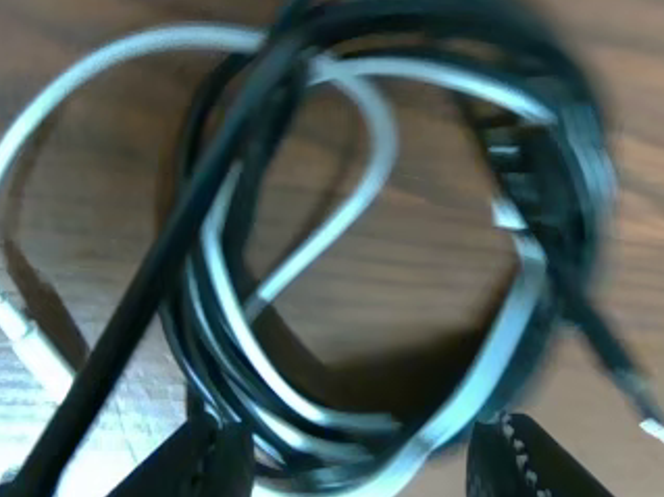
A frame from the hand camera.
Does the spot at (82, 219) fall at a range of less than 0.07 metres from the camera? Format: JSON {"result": false}
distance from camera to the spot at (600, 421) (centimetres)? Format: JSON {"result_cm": 19.4}
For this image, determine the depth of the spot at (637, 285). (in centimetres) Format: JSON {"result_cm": 19.2}
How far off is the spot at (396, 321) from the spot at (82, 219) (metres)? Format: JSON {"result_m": 0.078}
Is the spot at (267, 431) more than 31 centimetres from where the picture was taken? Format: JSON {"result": false}
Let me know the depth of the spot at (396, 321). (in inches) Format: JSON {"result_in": 6.7}
